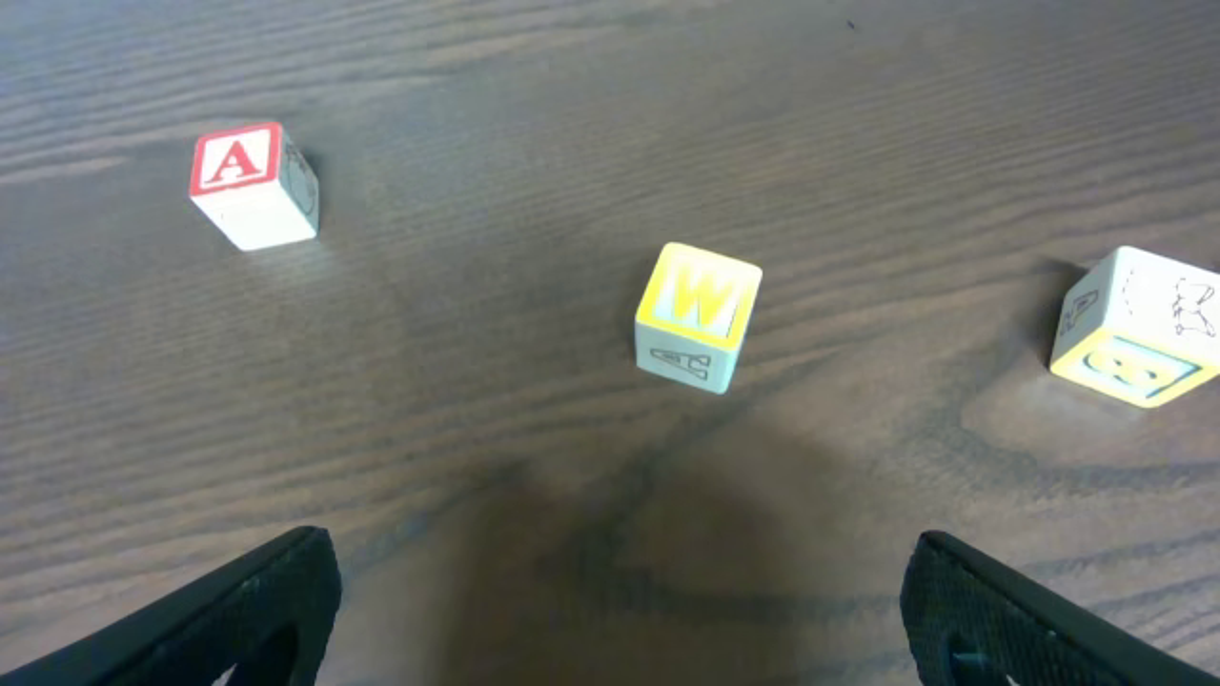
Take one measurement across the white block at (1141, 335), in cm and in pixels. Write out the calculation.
Physical span ≈ 4.2 cm
Edges: (1121, 397), (1167, 258)
Apparent span = √((1167 - 1121)² + (397 - 258)²) = 146 px
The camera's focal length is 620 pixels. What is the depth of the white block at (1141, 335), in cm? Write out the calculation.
Depth = focal length × physical span / apparent span = 620 × 4.2 / 146 = 17.8 cm
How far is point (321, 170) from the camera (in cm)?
24.9
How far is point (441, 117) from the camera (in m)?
0.260
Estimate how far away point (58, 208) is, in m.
0.246
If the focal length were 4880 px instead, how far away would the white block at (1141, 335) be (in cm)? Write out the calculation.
Depth = focal length × physical span / apparent span = 4880 × 4.2 / 146 = 140.4 cm
